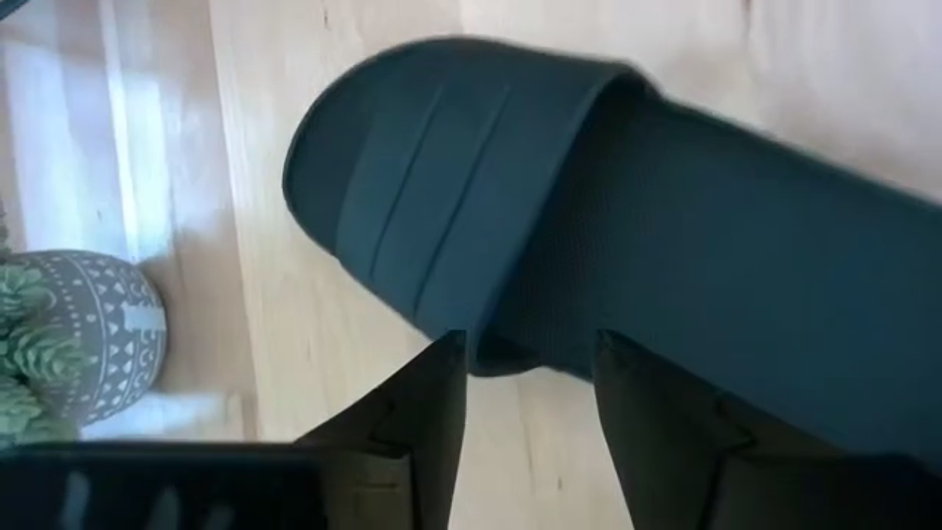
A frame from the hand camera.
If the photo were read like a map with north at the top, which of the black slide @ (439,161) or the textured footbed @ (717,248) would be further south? The textured footbed.
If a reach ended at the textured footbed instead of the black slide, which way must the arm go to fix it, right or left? Left.
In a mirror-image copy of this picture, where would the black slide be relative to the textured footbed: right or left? Right.
